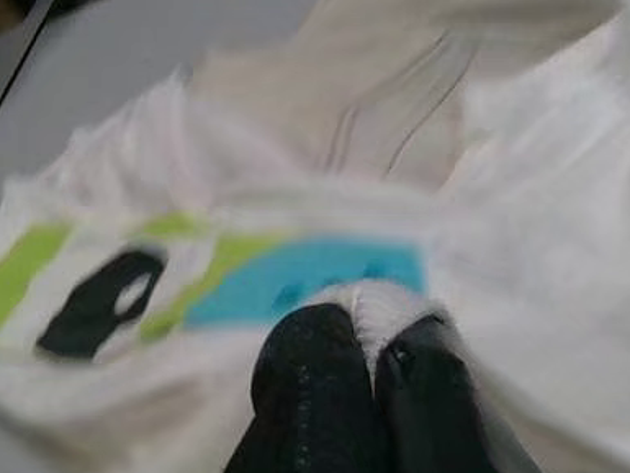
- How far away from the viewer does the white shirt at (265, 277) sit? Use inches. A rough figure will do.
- Approximately 10 in.
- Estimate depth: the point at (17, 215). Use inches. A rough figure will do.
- Approximately 18 in.
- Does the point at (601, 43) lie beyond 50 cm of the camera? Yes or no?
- No.
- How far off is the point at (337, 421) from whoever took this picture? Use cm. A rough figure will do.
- Approximately 7 cm.
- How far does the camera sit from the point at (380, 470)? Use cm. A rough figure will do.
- Approximately 6 cm.
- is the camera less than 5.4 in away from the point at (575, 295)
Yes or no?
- No.
